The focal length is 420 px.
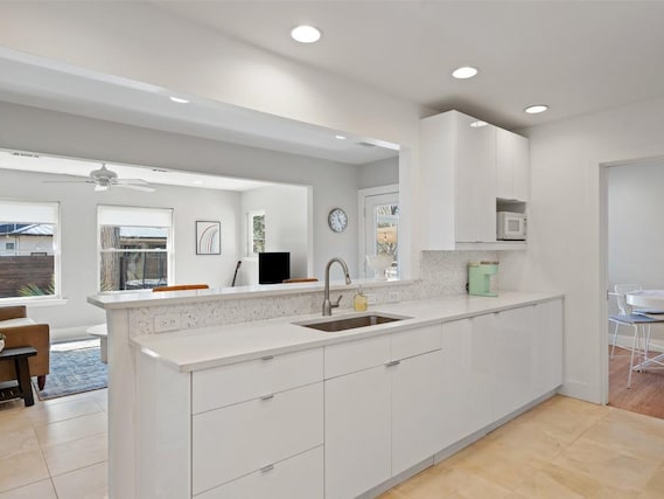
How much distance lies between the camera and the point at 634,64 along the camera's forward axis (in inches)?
98.8

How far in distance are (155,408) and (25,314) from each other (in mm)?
4799

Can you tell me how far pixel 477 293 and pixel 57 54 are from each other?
3239mm

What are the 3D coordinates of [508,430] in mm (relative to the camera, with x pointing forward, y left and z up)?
(2914, -1249, -1281)

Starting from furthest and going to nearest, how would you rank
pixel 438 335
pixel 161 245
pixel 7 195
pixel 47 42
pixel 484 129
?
pixel 161 245 > pixel 7 195 > pixel 484 129 > pixel 438 335 > pixel 47 42

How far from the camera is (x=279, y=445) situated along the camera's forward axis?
1735 millimetres

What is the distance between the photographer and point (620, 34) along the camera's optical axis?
2.16 metres

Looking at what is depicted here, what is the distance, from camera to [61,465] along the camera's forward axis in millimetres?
2659

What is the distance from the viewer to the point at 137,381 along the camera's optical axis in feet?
6.35

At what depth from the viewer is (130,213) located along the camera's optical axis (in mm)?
7201

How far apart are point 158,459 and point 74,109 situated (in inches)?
132

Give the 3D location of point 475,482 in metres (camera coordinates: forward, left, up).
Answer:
(2.29, -0.80, -1.29)

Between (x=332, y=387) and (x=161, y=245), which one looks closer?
(x=332, y=387)

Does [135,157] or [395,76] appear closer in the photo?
[395,76]

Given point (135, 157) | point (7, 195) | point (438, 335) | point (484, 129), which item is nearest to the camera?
point (438, 335)

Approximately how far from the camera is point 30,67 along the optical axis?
2947 millimetres

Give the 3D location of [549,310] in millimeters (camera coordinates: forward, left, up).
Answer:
(3412, -1808, -505)

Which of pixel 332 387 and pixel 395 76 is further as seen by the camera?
pixel 395 76

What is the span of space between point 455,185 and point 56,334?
6.23 m

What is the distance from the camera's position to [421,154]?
10.7 feet

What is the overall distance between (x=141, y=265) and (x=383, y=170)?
452cm

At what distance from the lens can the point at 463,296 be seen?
3.56m

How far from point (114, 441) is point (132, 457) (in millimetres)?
114
